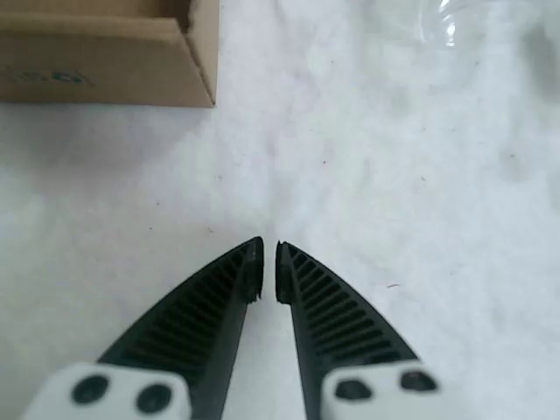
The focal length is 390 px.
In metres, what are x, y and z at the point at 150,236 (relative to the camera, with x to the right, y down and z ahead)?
(-0.052, 0.010, 0.148)

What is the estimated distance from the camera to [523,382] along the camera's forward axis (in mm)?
154

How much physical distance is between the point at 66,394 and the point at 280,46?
13.5 cm

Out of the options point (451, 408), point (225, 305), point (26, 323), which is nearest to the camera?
point (451, 408)

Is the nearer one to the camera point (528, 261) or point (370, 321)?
point (370, 321)

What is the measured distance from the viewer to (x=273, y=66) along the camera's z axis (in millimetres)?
155

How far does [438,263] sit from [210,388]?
4.08 inches

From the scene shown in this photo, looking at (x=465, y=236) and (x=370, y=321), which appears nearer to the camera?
(x=370, y=321)

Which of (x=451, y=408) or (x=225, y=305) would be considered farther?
(x=225, y=305)

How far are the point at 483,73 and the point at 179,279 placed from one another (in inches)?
5.73

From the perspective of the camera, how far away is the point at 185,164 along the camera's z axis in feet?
0.493

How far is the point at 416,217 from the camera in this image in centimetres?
15.5

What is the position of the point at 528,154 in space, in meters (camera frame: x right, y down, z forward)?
(0.097, -0.023, 0.160)

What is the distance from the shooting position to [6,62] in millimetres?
106

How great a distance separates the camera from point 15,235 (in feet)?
0.475

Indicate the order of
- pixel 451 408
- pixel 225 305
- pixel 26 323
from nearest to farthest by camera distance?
1. pixel 451 408
2. pixel 225 305
3. pixel 26 323

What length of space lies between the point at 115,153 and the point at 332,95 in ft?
0.283

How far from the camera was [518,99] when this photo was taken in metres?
0.161

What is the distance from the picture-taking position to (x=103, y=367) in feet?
0.249

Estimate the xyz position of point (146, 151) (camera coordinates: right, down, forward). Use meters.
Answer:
(-0.053, -0.022, 0.150)

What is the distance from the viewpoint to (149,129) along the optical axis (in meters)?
0.150

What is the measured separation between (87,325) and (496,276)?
156mm

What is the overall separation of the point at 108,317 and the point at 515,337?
155mm
